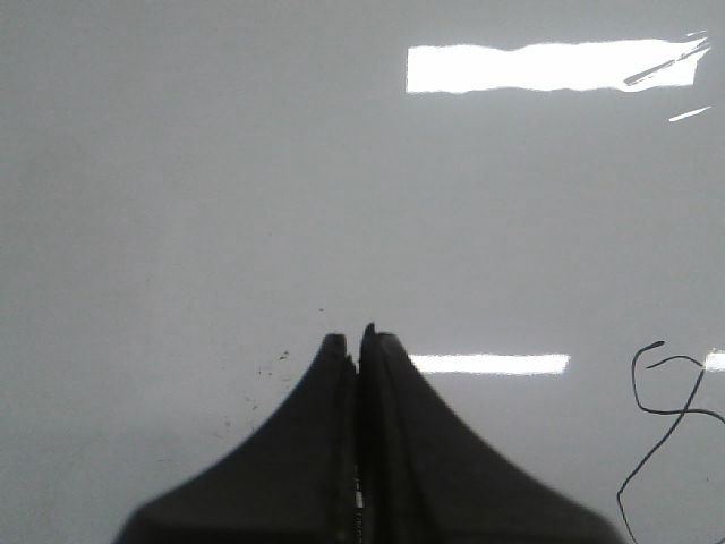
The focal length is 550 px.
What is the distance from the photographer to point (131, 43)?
1.470 feet

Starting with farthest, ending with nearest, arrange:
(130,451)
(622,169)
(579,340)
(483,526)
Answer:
(622,169)
(579,340)
(130,451)
(483,526)

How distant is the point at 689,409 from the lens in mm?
394

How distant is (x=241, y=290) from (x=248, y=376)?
0.062 m

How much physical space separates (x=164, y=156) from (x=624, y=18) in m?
0.383

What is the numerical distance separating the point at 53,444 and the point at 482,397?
0.296 m

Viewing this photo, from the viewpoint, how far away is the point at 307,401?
0.307 ft

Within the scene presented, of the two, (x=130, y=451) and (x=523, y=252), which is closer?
(x=130, y=451)

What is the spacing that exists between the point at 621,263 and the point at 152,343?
13.73 inches

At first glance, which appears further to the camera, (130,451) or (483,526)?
(130,451)

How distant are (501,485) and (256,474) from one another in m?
0.030

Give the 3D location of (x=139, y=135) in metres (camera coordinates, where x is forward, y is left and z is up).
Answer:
(0.432, 0.173, 0.086)

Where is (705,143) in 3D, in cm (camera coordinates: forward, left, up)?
(43.8, -26.7, 8.1)

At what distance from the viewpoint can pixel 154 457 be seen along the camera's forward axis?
37.9 cm

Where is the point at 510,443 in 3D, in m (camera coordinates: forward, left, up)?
(0.387, -0.102, -0.136)

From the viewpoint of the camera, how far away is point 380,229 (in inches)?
16.57

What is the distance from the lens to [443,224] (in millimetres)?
423

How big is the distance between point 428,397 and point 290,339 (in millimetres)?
313

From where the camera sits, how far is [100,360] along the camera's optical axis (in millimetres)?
393

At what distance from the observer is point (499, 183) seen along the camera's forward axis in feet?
1.412

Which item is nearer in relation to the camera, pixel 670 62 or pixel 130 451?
pixel 130 451

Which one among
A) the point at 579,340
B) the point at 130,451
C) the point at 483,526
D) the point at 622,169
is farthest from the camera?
the point at 622,169

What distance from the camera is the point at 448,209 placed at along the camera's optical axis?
0.426 meters
